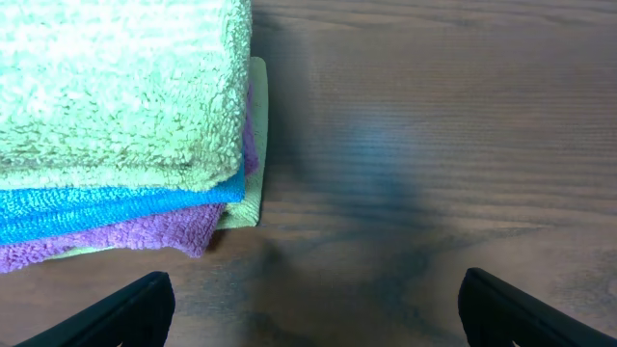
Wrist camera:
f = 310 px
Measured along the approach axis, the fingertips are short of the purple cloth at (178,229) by 5.7 cm.
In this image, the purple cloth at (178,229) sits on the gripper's left.
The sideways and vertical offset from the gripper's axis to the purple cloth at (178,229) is 6.5 cm left and 2.2 cm down.
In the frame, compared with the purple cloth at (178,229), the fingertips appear lower.
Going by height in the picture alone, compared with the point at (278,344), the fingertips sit higher.
